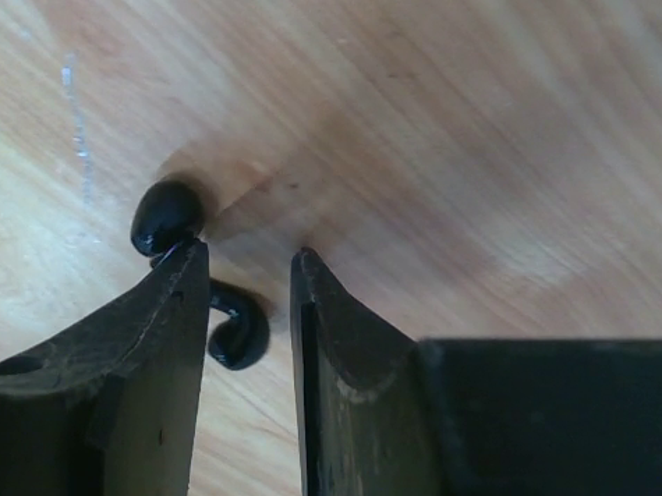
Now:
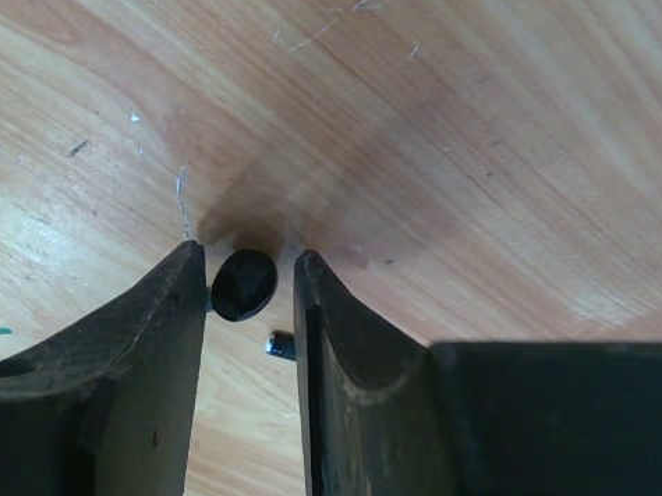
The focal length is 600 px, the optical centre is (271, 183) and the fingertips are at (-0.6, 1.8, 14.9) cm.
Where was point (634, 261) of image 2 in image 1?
[563, 199]
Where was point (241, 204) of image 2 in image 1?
[134, 105]
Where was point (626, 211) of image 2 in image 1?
[547, 131]
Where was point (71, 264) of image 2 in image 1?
out of view
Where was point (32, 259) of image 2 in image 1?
out of view
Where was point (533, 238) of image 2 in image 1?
[446, 162]
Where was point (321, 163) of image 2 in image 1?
[211, 56]
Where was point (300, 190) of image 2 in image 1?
[194, 90]
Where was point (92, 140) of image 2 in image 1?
out of view
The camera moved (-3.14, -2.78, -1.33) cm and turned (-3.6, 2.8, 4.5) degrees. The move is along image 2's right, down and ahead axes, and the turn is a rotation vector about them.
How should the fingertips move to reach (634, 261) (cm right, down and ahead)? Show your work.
Match in image 1: (563, 199)
Lens distortion: small
Without the rotation = (563, 199) rotated by (3.6, -2.8, -4.5) degrees = (527, 140)
Disparity in y = 140 − 261 = -121 px
Pixels from centre = 140 − 183 = -43 px
Depth = (focal length × move down − pixels from centre × move ahead) ÷ disparity = (600 × (-2.78) − (-43) × (-1.33)) ÷ (-121) = (-1668 − 57.19) ÷ (-121) = -1725.19 ÷ (-121) = 14.3 cm
Right of the camera ≈ 8.8 cm
Down from the camera ≈ 1.9 cm
From the fingertips = (right, down, depth) − fingertips = (8.8, 1.9, 14.3) − (-0.6, 1.8, 14.9) = (9.4, 0.1, -0.6) cm
Would the fingertips close on that exact spot? no
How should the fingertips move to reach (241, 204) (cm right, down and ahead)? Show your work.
Match in image 1: (134, 105)
Lens distortion: small
Without the rotation = (134, 105) rotated by (3.6, -2.8, -4.5) degrees = (94, 78)
Disparity in x = 94 − 241 = -147 px
Pixels from centre = 94 − 271 = -177 px
Depth = (focal length × move right − pixels from centre × move ahead) ÷ disparity = (600 × (-3.14) − (-177) × (-1.33)) ÷ (-147) = (-1884 − 235.41) ÷ (-147) = -2119.41 ÷ (-147) = 14.4 cm
Right of the camera = (x − centre x) × depth ÷ focal length = (241 − 271) × 14.4 ÷ 600 = -0.7 cm
Down from the camera = (y − centre y) × depth ÷ focal length = (204 − 183) × 14.4 ÷ 600 = 0.5 cm
From the fingertips = (right, down, depth) − fingertips = (-0.7, 0.5, 14.4) − (-0.6, 1.8, 14.9) = (-0.1, -1.3, -0.5) cm
Would the fingertips close on that exact spot? maybe
